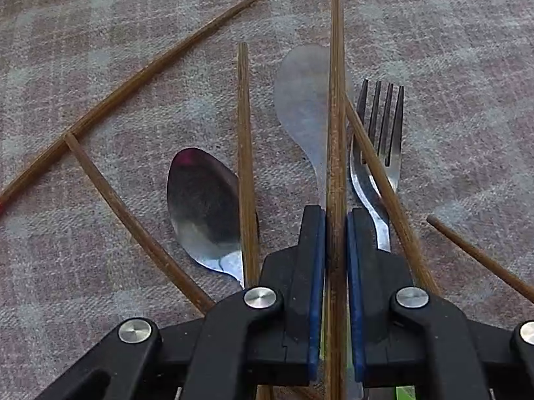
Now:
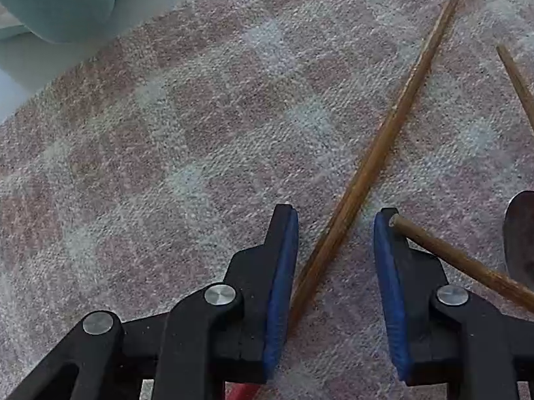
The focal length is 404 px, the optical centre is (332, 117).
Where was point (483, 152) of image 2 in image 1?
[199, 119]
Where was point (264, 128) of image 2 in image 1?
[70, 59]
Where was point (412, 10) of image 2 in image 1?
[206, 8]
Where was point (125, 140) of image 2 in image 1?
out of view
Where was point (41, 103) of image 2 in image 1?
out of view
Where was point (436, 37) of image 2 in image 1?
[209, 30]
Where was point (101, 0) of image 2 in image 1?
out of view
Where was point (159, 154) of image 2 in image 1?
[11, 57]
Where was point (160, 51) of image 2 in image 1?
out of view
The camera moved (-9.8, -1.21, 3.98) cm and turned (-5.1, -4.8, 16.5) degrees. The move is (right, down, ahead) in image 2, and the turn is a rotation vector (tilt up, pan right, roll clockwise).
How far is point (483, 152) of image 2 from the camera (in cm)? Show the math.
Match in image 1: (199, 119)
Lens distortion: too large to triangulate
Depth by eye ≈ 13.7 cm
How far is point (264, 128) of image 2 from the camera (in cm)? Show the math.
Match in image 1: (70, 59)
Lens distortion: too large to triangulate
Depth by eye ≈ 13.9 cm
